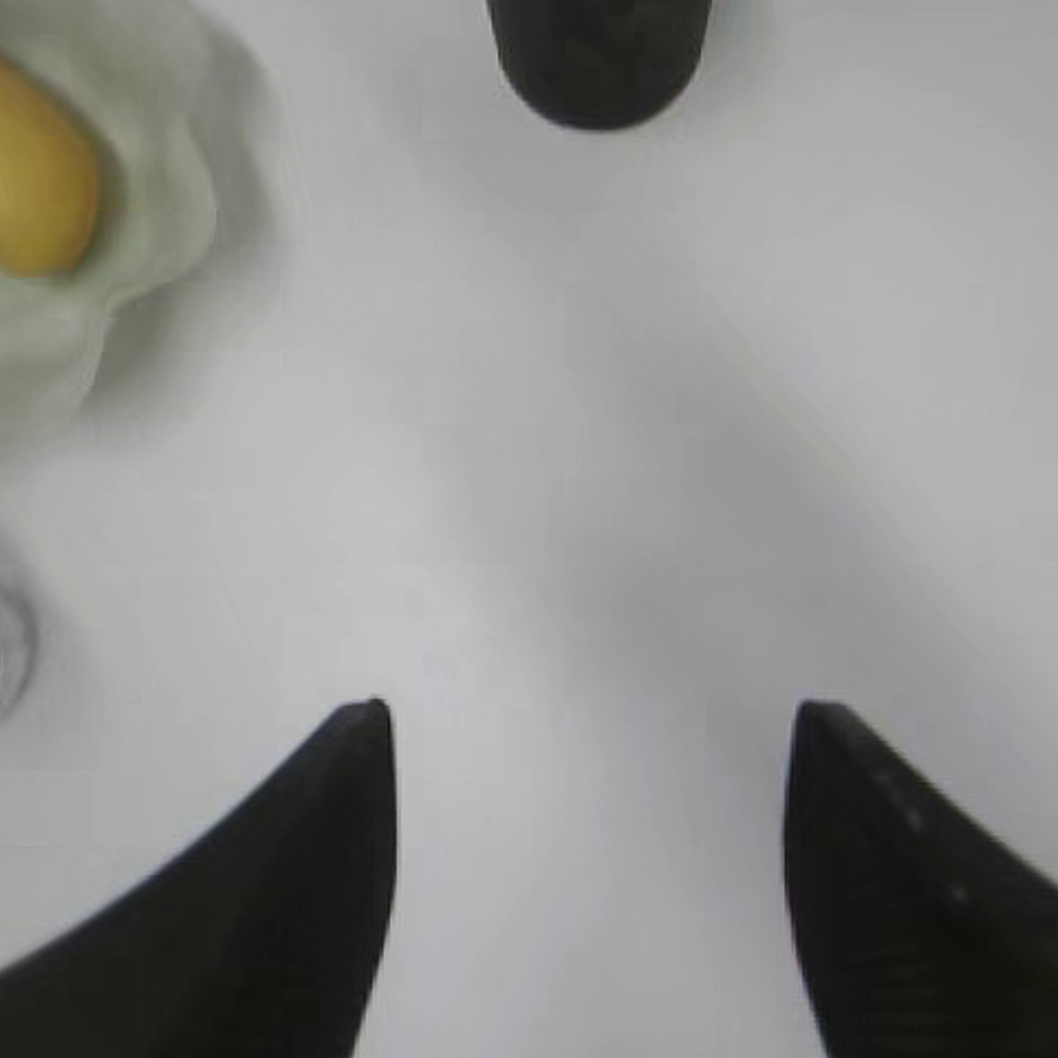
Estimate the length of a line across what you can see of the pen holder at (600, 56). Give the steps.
Real size ≈ 7.0 cm
Opposite edges: (501, 66), (697, 66)
Size in pixels = 697 - 501 = 196 px
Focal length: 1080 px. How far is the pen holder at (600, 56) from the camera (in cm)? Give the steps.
Distance = focal length * real size / size in pixels = 1080 * 7.0 / 196 = 38.6 cm
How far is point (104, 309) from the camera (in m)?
0.387
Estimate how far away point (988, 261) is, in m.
0.389
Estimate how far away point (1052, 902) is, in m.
0.079
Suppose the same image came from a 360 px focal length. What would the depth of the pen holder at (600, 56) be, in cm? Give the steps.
Distance = focal length * real size / size in pixels = 360 * 7.0 / 196 = 12.9 cm
